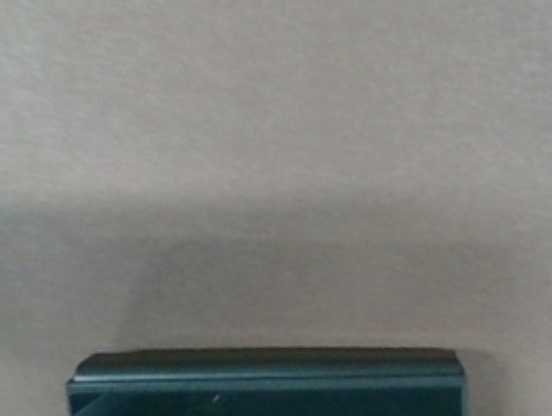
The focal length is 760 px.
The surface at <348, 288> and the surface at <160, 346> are 1.5 inches apart.
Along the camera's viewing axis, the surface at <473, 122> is 5.3 inches out.
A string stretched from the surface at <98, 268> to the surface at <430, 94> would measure 2.8 inches.
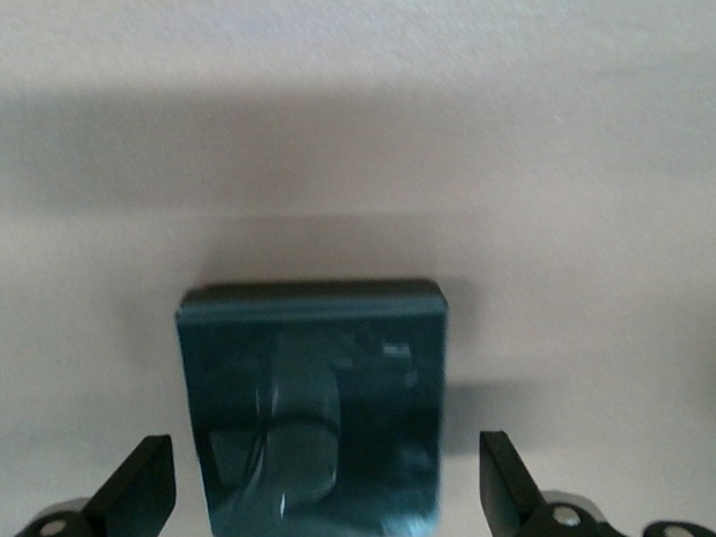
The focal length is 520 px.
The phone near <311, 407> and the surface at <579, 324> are 3.3 inches apart.
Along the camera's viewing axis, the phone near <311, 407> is 5.6 inches out.
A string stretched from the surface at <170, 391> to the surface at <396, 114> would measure 4.2 inches.
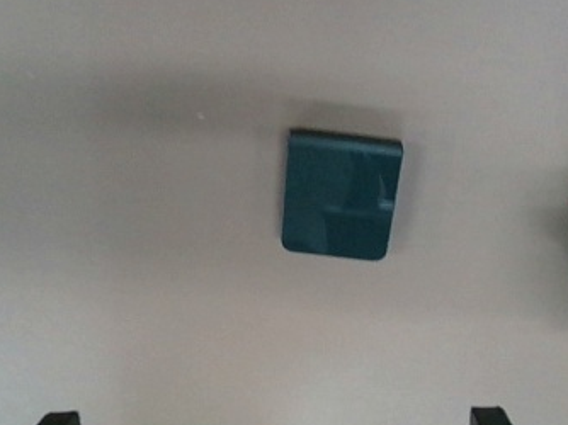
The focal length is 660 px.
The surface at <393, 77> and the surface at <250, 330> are 8.7 inches apart.
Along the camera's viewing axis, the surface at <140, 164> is 17.3 inches out.
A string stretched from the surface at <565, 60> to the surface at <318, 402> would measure 12.5 inches.
